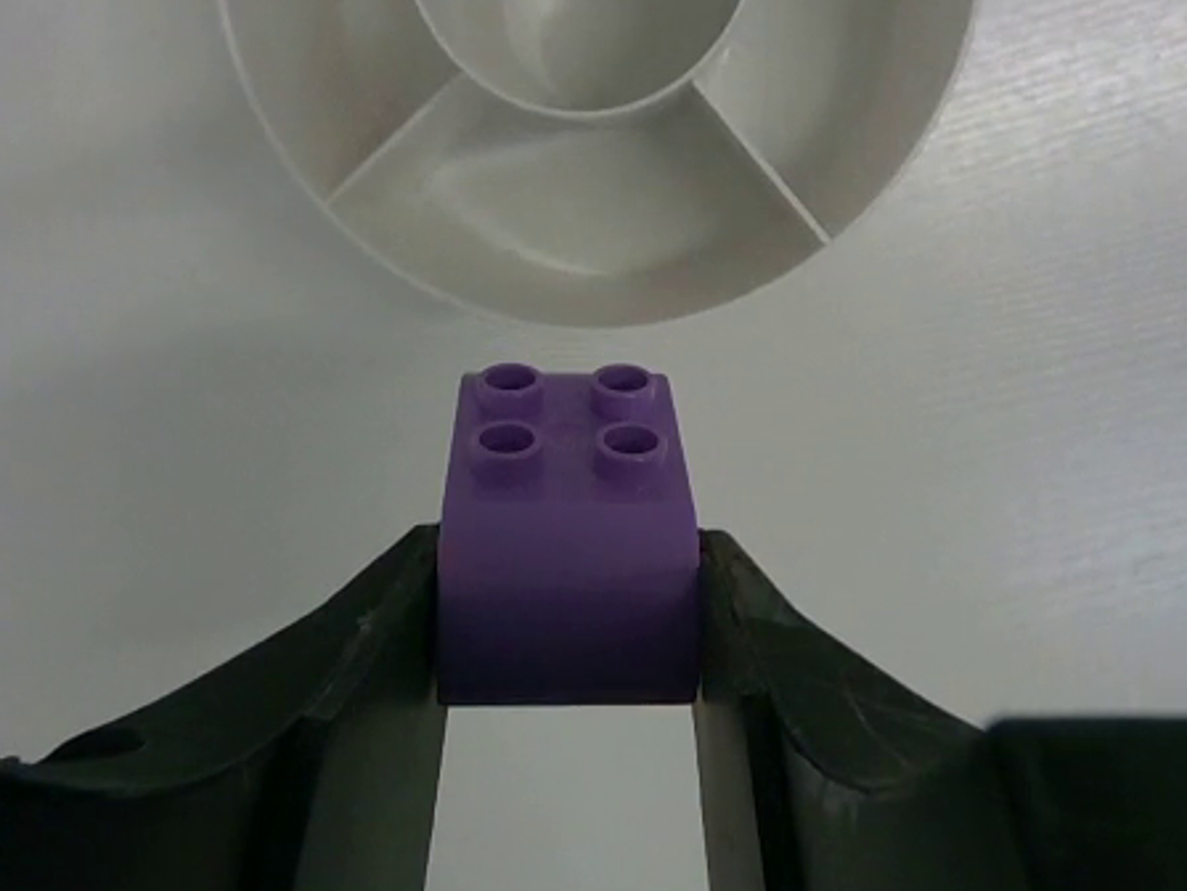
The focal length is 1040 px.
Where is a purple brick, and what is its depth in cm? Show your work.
Position in the image: (565, 523)
Endpoints: (441, 534), (698, 534)
Apparent span = 698 − 441 = 257 px
Physical span ≈ 3.1 cm
Distance from the camera = focal length × physical span ÷ apparent span = 1040 × 3.1 ÷ 257 = 12.5 cm
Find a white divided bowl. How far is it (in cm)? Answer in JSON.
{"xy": [589, 46], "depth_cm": 27.4}
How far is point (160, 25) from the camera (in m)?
0.299
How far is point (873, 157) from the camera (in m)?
0.232
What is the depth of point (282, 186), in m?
0.307
